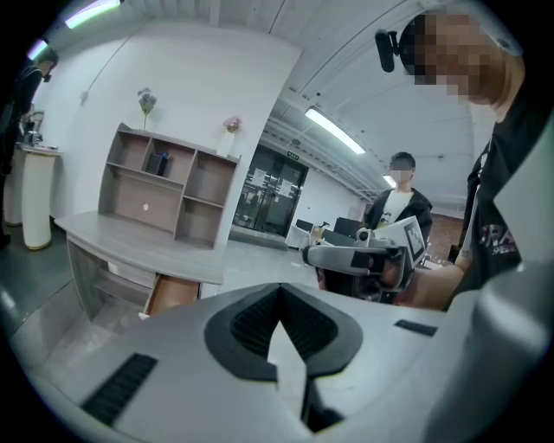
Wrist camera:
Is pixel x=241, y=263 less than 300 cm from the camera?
yes
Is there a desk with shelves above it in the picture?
Yes, there is.
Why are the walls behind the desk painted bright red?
The wall behind the desk is white, not bright red.
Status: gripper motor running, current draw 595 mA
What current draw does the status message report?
595 mA
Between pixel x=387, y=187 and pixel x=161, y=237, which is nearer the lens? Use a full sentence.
Of pixel x=161, y=237 and pixel x=387, y=187, the camera is closer to pixel x=161, y=237.
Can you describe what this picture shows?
A wide-angle view of an indoor room with white walls, a desk with a shelf unit on top, a few people standing around, and part of a gripper in the foreground.
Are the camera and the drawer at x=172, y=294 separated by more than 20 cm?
yes
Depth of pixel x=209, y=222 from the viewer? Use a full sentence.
The z-distance from the camera to pixel x=209, y=222 is 80 cm.
